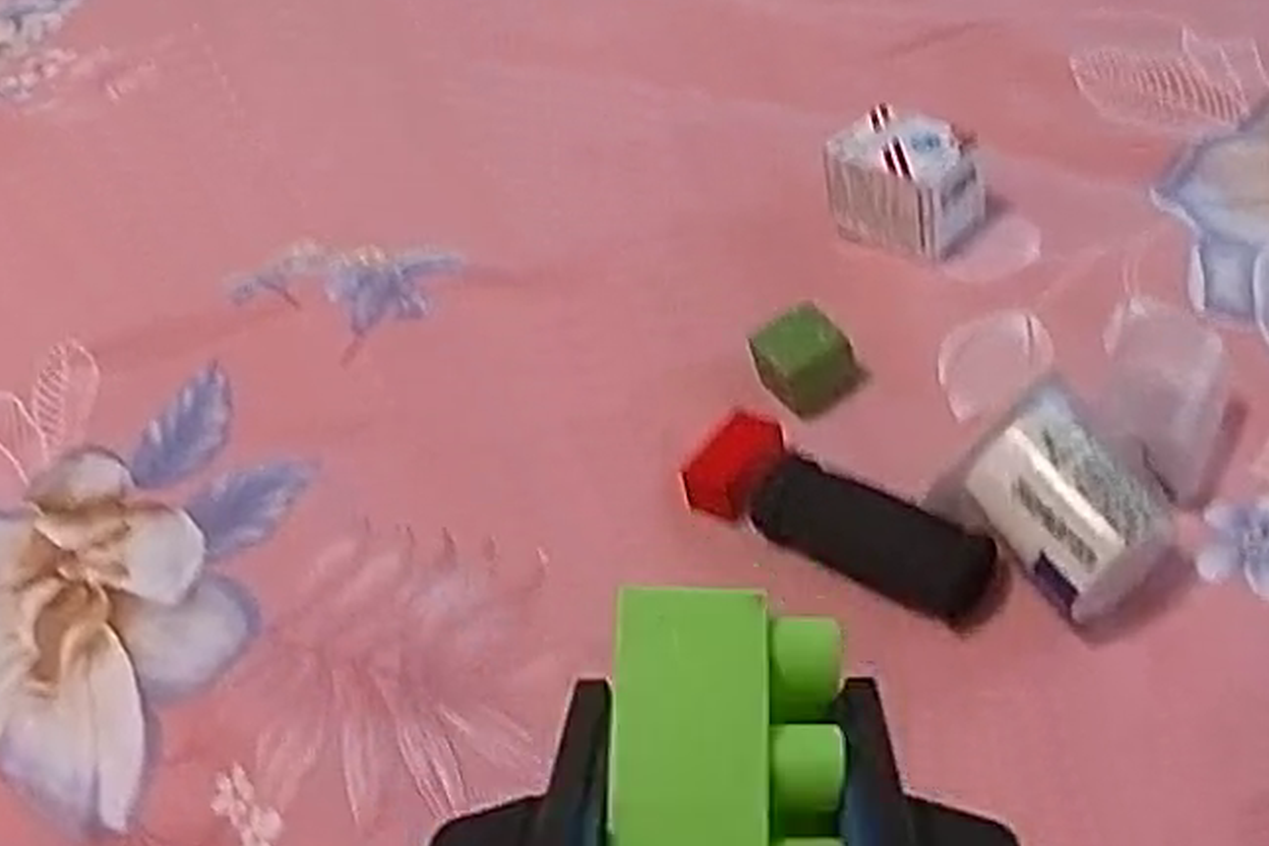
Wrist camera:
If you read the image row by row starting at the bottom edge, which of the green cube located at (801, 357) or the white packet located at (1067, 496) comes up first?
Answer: the white packet
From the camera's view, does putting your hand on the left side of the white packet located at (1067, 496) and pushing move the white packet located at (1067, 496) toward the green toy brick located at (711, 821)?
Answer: no
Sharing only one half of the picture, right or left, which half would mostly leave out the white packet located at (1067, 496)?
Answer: left
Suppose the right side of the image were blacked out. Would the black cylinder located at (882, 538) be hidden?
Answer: yes
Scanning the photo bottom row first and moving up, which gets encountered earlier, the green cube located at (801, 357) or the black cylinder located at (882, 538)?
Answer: the black cylinder
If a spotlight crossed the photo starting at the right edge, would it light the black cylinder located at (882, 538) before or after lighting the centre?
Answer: before
